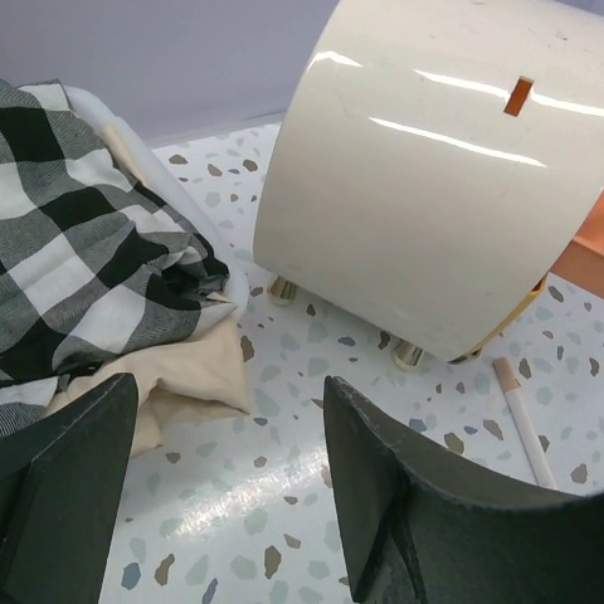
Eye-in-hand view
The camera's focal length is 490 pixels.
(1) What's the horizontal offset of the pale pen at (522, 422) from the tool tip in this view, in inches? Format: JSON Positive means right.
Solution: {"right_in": 9.2}
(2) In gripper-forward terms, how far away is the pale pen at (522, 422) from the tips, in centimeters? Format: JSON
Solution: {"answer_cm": 11.8}
